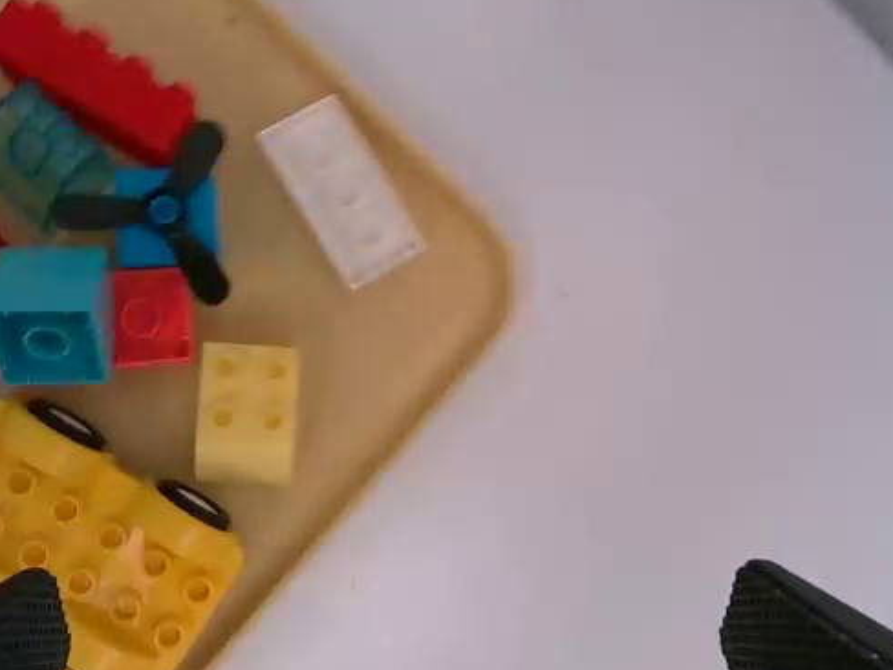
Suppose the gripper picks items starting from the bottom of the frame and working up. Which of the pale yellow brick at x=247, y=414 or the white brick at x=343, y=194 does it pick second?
the white brick
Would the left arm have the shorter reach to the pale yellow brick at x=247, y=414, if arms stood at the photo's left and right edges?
yes
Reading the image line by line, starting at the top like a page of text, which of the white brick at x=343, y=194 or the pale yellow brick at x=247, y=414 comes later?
the pale yellow brick
